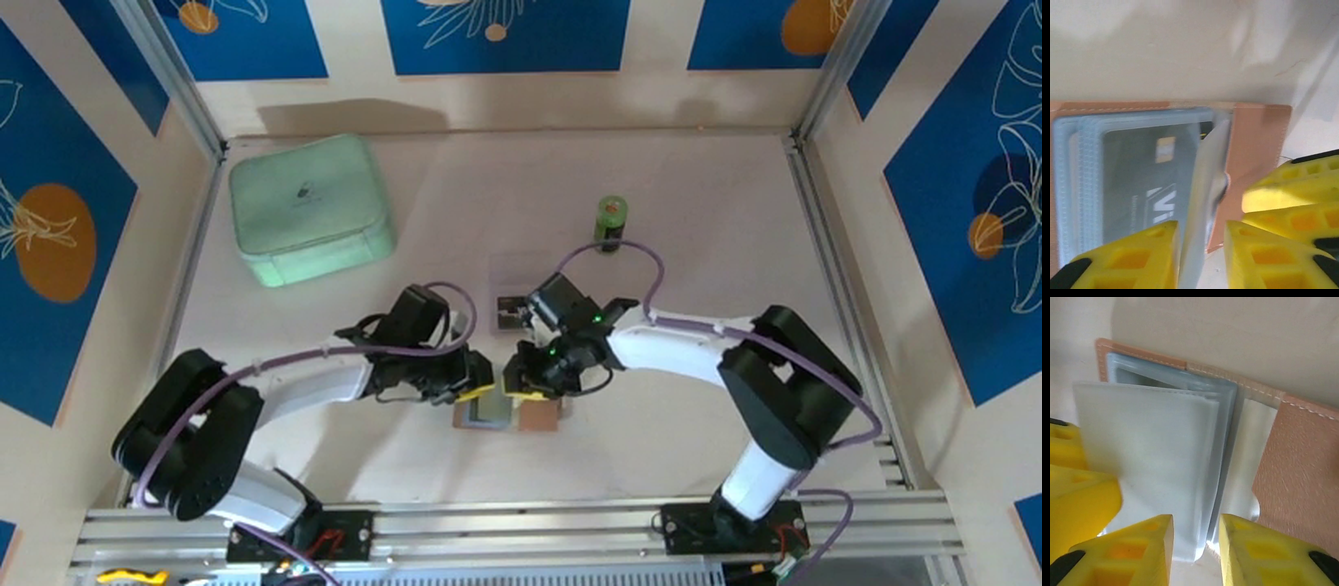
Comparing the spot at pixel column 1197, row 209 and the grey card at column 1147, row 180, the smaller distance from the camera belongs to the grey card at column 1147, row 180.
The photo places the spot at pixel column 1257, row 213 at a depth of 107 millimetres.
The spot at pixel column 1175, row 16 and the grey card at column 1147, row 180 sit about 68 millimetres from each other.
